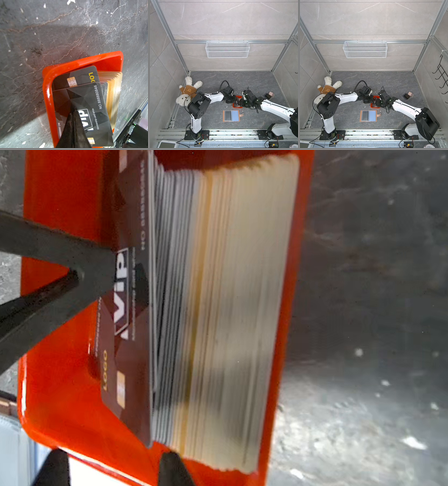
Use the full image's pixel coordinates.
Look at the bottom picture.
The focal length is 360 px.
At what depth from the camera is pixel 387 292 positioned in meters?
0.14

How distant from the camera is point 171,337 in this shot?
11.8 cm

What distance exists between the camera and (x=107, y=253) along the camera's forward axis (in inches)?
4.99

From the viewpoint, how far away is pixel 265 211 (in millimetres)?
103

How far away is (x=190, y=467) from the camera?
0.14 metres

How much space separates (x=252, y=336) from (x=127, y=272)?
4.7 cm

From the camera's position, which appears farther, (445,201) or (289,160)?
(445,201)

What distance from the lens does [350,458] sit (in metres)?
0.16

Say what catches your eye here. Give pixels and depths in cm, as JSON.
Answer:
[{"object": "credit cards", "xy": [225, 300], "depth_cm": 11.0}]

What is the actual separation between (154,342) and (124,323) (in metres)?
0.02

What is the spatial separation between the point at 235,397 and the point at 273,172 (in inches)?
2.38

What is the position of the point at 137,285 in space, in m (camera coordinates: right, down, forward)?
(-0.028, -0.010, 0.118)

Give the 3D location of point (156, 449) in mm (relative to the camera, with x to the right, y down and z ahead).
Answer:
(-26, 46, 142)

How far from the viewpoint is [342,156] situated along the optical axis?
0.445ft

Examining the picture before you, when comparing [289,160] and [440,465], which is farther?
[440,465]

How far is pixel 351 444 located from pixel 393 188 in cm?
8.5

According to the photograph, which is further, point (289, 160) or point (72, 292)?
point (72, 292)

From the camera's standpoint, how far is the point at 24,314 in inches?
4.44
